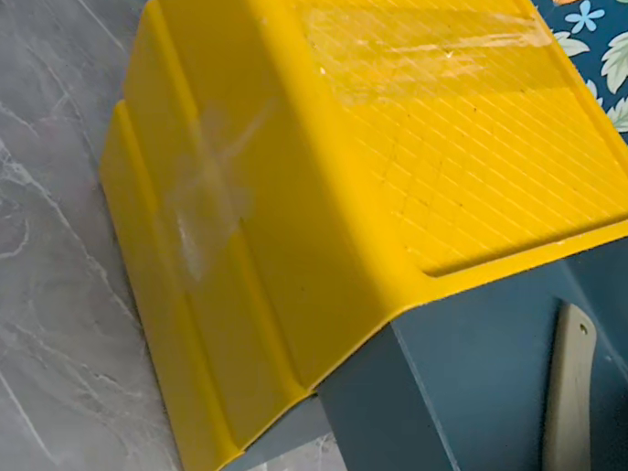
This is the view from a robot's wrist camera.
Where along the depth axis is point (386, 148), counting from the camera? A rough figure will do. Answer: 22 cm
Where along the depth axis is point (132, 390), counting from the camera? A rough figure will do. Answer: 37 cm
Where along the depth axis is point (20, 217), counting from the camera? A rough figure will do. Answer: 40 cm
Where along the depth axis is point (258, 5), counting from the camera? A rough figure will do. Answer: 23 cm
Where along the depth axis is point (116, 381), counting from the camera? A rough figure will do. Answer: 37 cm
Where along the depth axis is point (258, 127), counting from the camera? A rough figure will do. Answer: 24 cm
